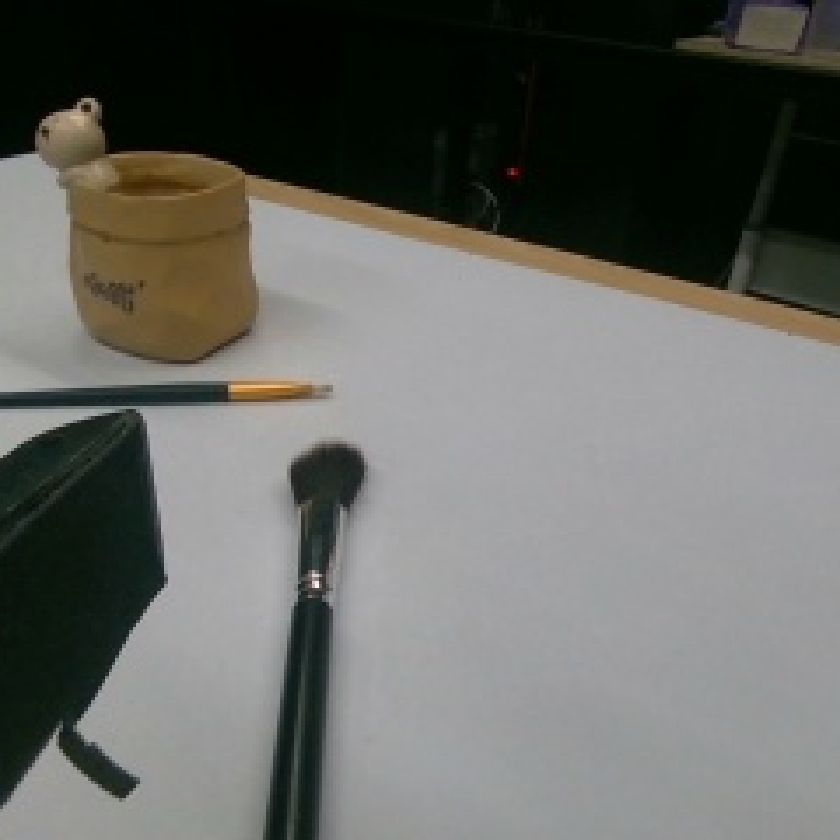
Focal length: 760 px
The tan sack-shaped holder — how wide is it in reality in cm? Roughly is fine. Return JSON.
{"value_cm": 8}

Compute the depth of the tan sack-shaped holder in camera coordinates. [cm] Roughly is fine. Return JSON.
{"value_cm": 32}

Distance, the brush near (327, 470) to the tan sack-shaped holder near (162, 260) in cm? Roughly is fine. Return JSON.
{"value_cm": 13}

